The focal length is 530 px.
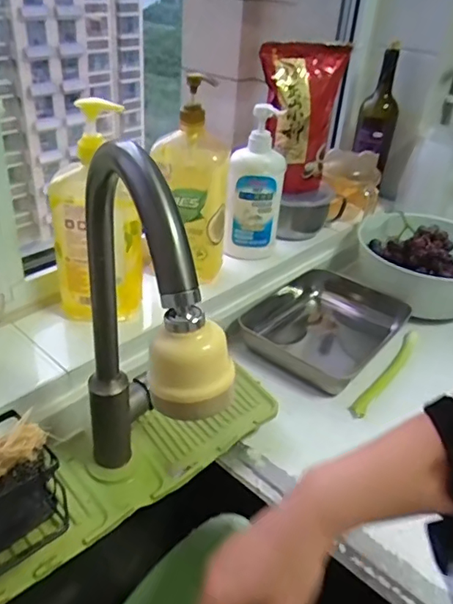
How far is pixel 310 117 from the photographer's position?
34.16 inches

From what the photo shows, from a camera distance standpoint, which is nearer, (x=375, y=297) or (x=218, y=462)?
(x=218, y=462)

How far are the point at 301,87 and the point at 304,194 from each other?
18.1cm

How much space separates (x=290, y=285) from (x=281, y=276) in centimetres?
8.9

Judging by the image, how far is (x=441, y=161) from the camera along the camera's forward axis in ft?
3.569

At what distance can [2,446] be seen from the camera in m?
0.451

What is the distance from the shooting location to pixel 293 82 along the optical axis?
32.32 inches

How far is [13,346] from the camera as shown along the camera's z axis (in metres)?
0.643

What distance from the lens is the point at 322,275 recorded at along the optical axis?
96.6 cm

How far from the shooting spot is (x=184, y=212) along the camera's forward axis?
0.756 meters

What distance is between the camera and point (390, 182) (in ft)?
3.910

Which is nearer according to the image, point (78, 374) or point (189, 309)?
point (189, 309)

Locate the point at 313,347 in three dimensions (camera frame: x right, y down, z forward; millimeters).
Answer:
(192, 101, 1178)

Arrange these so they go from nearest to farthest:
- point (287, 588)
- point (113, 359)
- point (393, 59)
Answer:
1. point (287, 588)
2. point (113, 359)
3. point (393, 59)

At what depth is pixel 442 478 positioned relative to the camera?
35.1 cm

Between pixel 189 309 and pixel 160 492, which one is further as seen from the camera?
pixel 160 492

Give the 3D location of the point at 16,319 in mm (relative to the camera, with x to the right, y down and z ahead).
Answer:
(-286, 23, 716)

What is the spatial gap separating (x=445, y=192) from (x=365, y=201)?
0.234 m

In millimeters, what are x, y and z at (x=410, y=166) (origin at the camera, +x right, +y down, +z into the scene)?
(389, -287, 1117)

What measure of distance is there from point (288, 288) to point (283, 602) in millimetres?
663

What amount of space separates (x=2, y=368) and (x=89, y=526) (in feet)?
0.702

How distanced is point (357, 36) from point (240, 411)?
2.497 feet

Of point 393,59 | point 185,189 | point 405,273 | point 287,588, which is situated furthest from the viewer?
point 393,59
